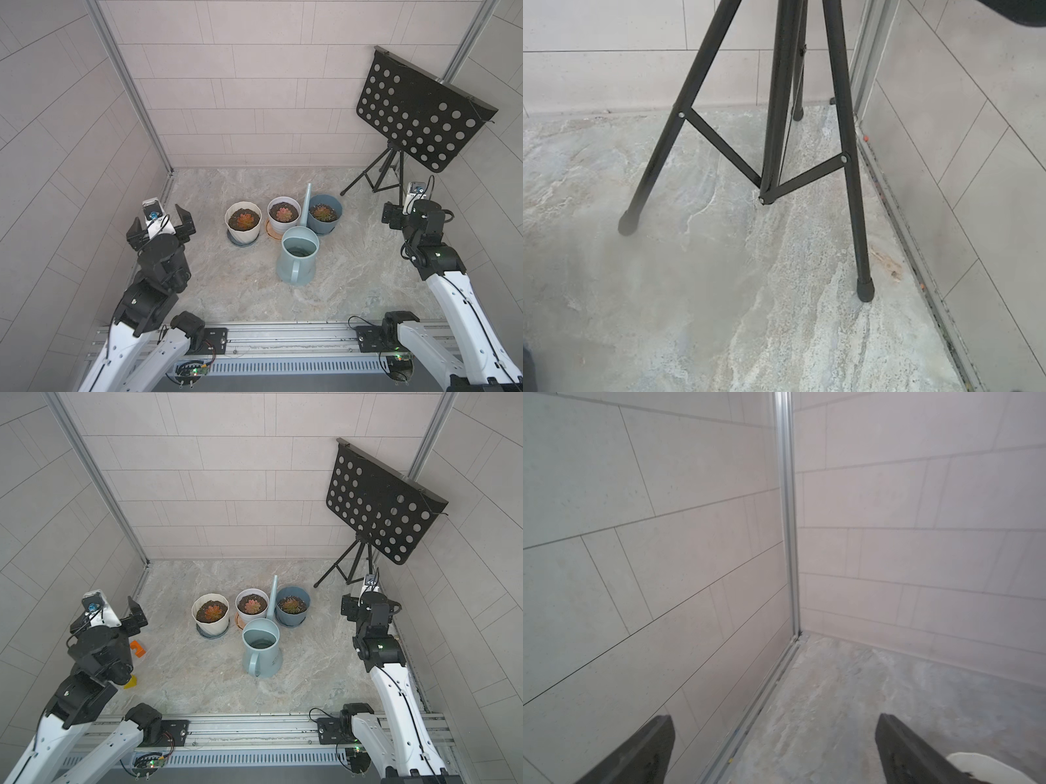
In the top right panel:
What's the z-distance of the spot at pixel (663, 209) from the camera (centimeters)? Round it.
47 cm.

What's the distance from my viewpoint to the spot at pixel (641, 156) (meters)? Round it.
0.51 m.

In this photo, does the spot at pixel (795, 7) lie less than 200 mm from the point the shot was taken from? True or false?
False.

